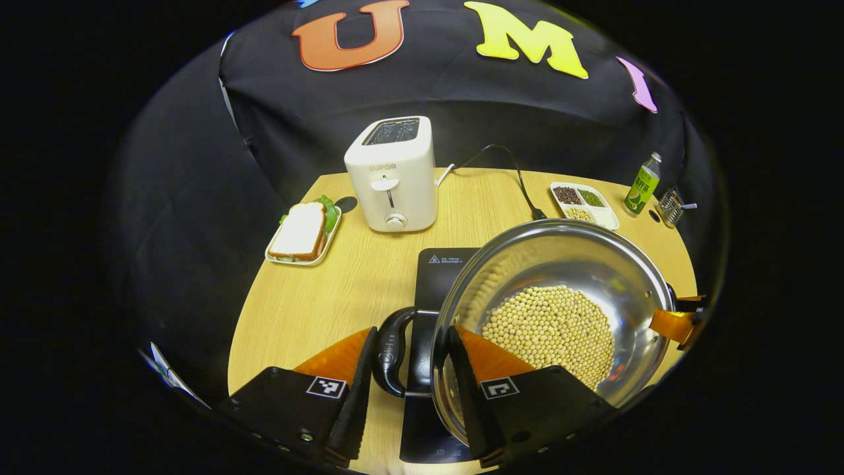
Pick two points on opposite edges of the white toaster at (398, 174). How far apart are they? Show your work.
Real size: about 11.0 cm
Edge pixels: (351, 180), (435, 171)
Apparent size = sqrt((435 - 351)^2 + (180 - 171)^2) = 84 px
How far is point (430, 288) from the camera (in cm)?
22.6
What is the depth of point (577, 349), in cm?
14.6
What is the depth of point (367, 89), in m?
0.355
